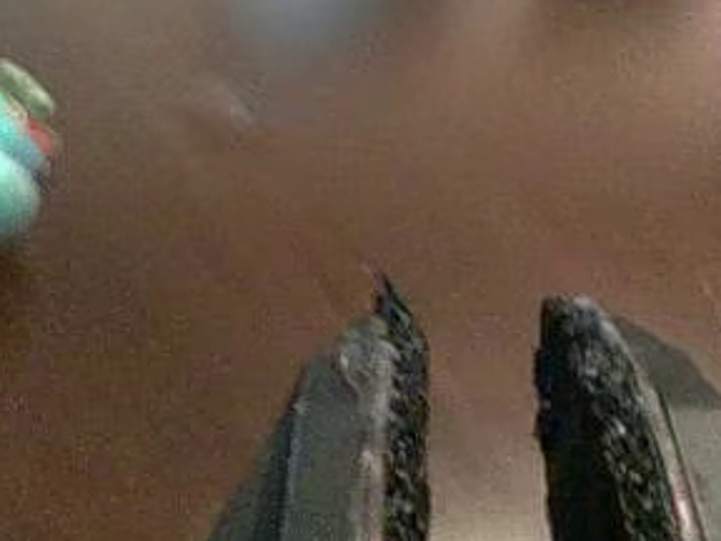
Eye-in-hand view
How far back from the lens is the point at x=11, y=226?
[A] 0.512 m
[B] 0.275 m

[B] 0.275 m

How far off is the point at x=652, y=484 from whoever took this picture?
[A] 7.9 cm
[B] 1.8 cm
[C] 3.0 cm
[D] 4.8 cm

[A] 7.9 cm

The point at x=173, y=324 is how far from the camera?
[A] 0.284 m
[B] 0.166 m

[A] 0.284 m

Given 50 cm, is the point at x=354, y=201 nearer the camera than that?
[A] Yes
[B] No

[A] Yes

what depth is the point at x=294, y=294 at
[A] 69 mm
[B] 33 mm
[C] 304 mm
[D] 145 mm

[C] 304 mm

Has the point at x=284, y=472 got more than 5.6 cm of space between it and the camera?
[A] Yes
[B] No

[A] Yes

